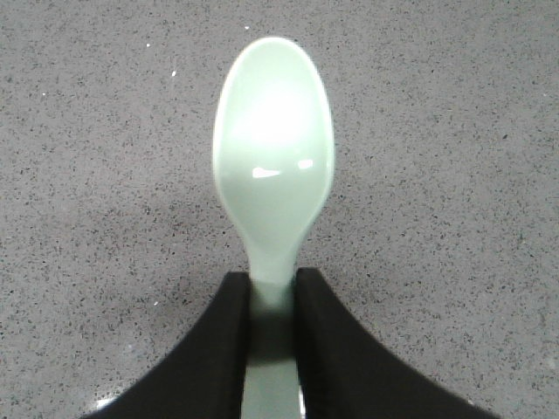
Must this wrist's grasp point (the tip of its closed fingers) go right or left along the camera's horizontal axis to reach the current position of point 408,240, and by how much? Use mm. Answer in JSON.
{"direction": "right", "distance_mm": 116}

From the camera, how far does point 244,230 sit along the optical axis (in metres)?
0.118

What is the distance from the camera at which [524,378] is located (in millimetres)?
336

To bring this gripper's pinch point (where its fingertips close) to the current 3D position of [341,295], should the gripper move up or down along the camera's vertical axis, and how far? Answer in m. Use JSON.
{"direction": "down", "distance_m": 0.055}

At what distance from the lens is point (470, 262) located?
1.187ft

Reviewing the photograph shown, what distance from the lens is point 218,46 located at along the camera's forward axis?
411 mm

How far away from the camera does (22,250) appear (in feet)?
1.128

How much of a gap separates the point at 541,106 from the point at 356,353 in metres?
0.425

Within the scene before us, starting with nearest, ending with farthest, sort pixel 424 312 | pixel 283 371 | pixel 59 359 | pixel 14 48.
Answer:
1. pixel 283 371
2. pixel 59 359
3. pixel 424 312
4. pixel 14 48

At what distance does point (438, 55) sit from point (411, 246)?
0.194 meters

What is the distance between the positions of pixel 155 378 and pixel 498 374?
0.349 m

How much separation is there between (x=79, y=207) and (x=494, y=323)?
348mm

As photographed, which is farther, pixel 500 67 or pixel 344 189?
pixel 500 67

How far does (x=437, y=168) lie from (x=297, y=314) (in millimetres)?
317

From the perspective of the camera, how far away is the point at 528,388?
33.4cm

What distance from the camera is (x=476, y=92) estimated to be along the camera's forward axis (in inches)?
16.23

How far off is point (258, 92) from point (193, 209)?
0.258m

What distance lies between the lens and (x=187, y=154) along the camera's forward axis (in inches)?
14.81

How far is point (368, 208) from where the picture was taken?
1.219 feet

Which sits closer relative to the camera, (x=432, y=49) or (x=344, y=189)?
(x=344, y=189)

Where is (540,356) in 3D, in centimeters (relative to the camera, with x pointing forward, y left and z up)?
(34.2, -21.3, -13.1)

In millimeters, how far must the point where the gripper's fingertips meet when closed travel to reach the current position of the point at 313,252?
240

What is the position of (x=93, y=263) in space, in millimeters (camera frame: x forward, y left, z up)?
(344, 139, -58)

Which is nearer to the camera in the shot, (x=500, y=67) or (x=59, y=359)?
(x=59, y=359)

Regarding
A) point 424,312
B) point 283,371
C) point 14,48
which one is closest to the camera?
point 283,371

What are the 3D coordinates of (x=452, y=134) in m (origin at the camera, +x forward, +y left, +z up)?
(0.397, -0.167, 0.051)

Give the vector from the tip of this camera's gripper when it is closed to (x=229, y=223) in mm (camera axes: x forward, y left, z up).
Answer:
(239, 34, 3)
